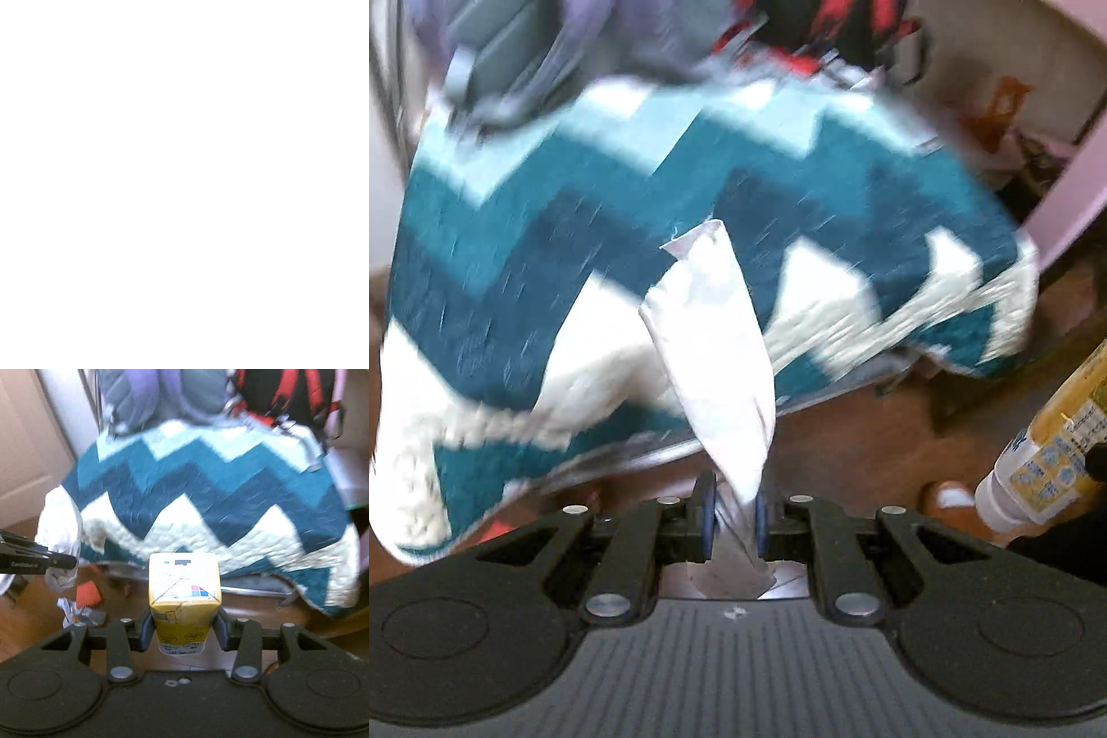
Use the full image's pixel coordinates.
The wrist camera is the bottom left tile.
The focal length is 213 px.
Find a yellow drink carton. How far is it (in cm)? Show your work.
Position in the image: (183, 595)
Endpoints: (149, 605), (221, 604)
Span in pixels = sqrt((221 - 149)^2 + (605 - 604)^2) = 72 px
Real span: about 3.8 cm
Depth = focal length * real span / span in pixels = 213 * 3.8 / 72 = 11.2 cm
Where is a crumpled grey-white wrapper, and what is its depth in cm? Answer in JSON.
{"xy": [81, 614], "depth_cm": 61.7}
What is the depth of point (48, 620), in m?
0.655
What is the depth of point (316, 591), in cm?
39.4
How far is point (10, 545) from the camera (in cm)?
14.8
